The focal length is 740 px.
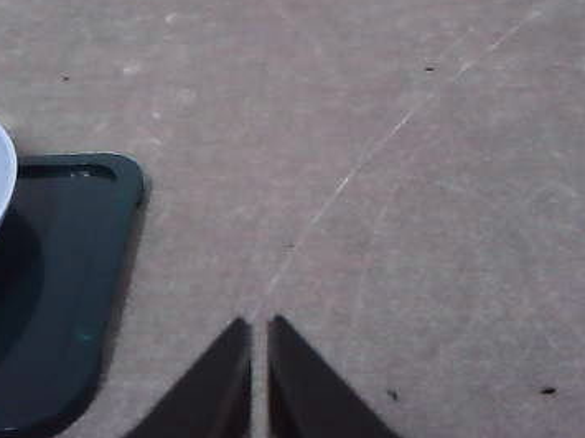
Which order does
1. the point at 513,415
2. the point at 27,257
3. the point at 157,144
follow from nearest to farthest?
the point at 513,415
the point at 27,257
the point at 157,144

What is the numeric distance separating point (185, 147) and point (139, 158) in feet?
0.082

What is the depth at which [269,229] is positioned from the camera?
1.089 feet

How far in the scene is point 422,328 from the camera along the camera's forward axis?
286 millimetres

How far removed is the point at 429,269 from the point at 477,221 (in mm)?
41

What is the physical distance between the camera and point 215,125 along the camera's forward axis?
0.404 metres

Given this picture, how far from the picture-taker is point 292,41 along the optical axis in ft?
1.612

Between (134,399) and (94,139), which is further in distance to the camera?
(94,139)

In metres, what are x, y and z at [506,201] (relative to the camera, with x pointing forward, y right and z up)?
(0.349, 0.099, 0.008)

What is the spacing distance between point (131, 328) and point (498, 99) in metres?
0.253

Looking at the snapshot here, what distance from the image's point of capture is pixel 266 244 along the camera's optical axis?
0.325m

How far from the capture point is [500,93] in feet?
1.420

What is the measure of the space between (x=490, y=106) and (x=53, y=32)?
297mm

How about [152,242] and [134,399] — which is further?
[152,242]

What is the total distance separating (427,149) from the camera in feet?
1.265

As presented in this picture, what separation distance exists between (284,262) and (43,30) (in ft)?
0.975

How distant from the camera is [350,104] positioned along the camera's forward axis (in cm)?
42.3

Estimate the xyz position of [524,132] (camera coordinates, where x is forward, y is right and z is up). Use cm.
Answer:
(39.7, 12.2, 4.6)

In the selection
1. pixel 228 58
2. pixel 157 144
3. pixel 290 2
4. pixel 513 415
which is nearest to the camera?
pixel 513 415

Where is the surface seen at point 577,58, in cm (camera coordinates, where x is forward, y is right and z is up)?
(46.8, 17.7, 10.1)

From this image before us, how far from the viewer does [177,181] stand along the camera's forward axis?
1.183 feet

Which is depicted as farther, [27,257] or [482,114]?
[482,114]

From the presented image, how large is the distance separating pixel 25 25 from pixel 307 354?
477 mm
